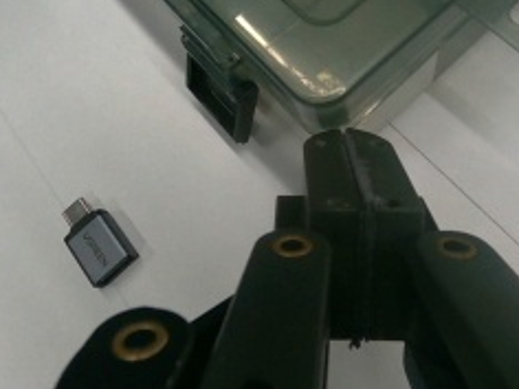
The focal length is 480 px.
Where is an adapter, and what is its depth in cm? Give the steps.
Position in the image: (100, 249)
Edge pixels: (73, 256), (115, 224)
Size in pixels = sqrt((115 - 73)**2 + (256 - 224)**2) = 53 px
True size ~ 1.5 cm
Distance from the camera = focal length * true size / size in pixels = 480 * 1.5 / 53 = 13.6 cm
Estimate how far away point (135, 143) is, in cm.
15.5
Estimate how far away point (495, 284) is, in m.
0.063
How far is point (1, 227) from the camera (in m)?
0.156
